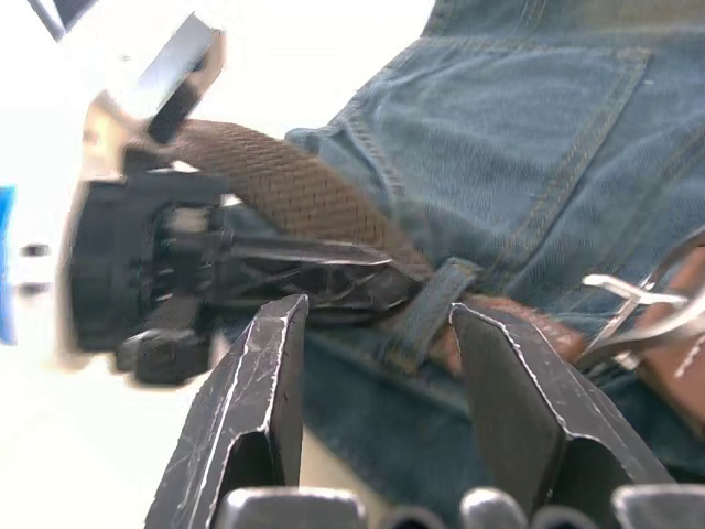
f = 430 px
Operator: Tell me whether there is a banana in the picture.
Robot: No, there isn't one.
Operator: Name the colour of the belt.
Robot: The belt is brown.
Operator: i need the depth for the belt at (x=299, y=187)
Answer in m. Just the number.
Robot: 0.157
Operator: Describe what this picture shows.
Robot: Dark gripper fingers point towards blue denim clothing with a brown belt, while another black robot gripper reaches in from the left against a bright background.
